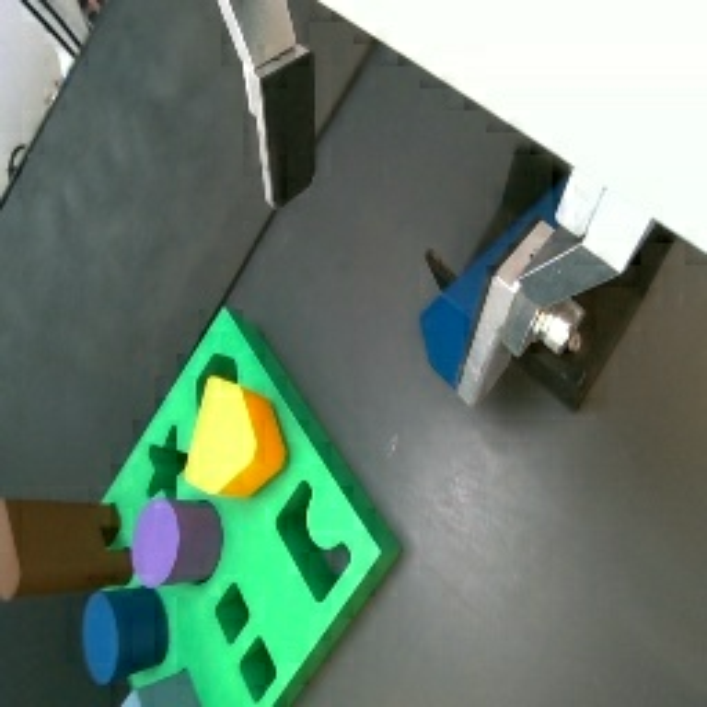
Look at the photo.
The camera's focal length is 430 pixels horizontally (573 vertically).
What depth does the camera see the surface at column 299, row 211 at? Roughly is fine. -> 0.47 meters
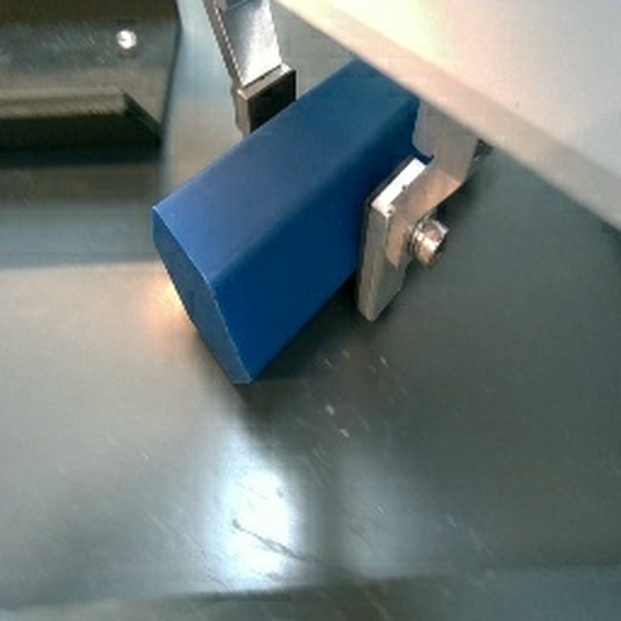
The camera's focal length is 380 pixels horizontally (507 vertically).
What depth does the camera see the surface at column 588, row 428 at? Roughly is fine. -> 0.13 meters
